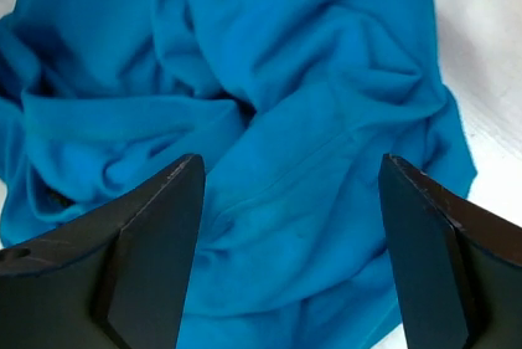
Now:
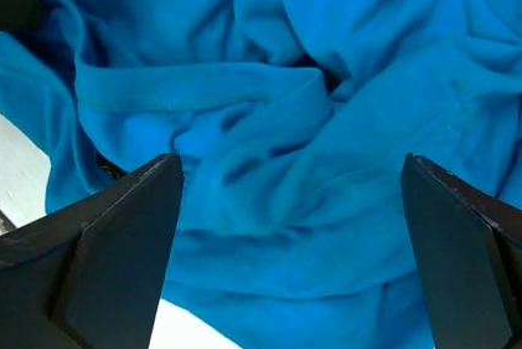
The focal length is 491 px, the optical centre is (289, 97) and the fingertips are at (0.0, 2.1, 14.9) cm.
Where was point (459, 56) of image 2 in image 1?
[345, 89]
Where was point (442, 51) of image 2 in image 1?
[328, 85]
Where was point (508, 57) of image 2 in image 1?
[405, 87]
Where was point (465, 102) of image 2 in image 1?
[351, 133]
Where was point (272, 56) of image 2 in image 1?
[194, 90]
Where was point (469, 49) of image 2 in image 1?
[360, 81]
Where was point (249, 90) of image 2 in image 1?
[177, 120]
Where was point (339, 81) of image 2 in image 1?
[253, 111]
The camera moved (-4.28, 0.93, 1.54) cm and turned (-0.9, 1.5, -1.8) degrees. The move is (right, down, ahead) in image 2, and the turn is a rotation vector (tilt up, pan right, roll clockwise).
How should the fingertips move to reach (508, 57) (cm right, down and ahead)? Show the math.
Match in image 1: (405, 87)
Lens distortion: small
Corrected for the turn = (405, 87) rotated by (0.9, -1.5, 1.8) degrees = (392, 83)
Disparity in x = 392 - 508 = -116 px
Pixels from centre = 392 - 289 = 103 px
Depth = (focal length * move right - pixels from centre * move ahead) / disparity = (491 * (-4.28) - 103 * 1.54) / (-116) = (-2101.48 - 158.62) / (-116) = -2260.1 / (-116) = 19.5 cm
Right of the camera = (x - centre x) * depth / focal length = (508 - 289) * 19.5 / 491 = 8.7 cm
Down from the camera = (y - centre y) * depth / focal length = (57 - 97) * 19.5 / 491 = -1.6 cm
From the fingertips = (right, down, depth) - fingertips = (8.7, -1.6, 19.5) - (0.0, 2.1, 14.9) = (8.7, -3.7, 4.6) cm
Would the fingertips close on that exact spot? no
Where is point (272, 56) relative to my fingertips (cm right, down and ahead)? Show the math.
Match in image 1: (194, 90)
Lens distortion: small
Corrected for the turn = (194, 90) rotated by (0.9, -1.5, 1.8) degrees = (181, 79)
Disparity in x = 181 - 272 = -91 px
Pixels from centre = 181 - 289 = -108 px
Depth = (focal length * move right - pixels from centre * move ahead) / disparity = (491 * (-4.28) - (-108) * 1.54) / (-91) = (-2101.48 - (-166.32)) / (-91) = -1935.16 / (-91) = 21.3 cm
Right of the camera = (x - centre x) * depth / focal length = (272 - 289) * 21.3 / 491 = -0.7 cm
Down from the camera = (y - centre y) * depth / focal length = (56 - 97) * 21.3 / 491 = -1.8 cm
From the fingertips = (right, down, depth) - fingertips = (-0.7, -1.8, 21.3) - (0.0, 2.1, 14.9) = (-0.7, -3.9, 6.4) cm
Would the fingertips close on that exact spot? no
